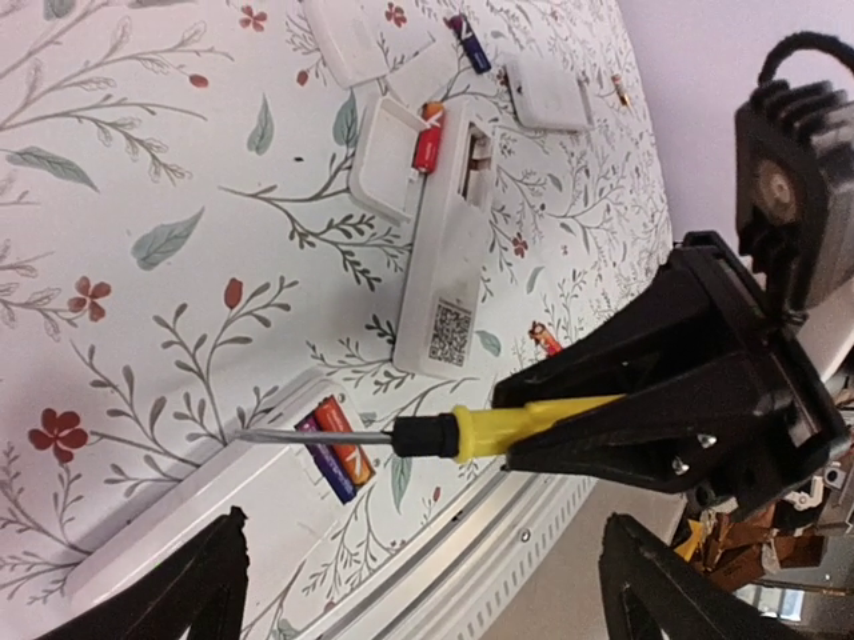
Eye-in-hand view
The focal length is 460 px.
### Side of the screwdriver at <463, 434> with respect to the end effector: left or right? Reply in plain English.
The answer is right.

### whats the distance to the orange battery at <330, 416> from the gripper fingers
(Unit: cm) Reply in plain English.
Looks like 8.8 cm.

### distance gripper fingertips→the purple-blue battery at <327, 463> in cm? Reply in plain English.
I estimate 8.8 cm.

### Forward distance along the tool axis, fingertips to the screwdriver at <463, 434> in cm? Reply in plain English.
Close to 4.2 cm.

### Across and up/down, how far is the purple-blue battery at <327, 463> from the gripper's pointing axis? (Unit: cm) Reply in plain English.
Shift 3.9 cm left and 4.1 cm down.

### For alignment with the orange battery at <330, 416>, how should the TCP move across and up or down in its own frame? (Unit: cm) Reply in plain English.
Go 3.7 cm left and 2.4 cm down.

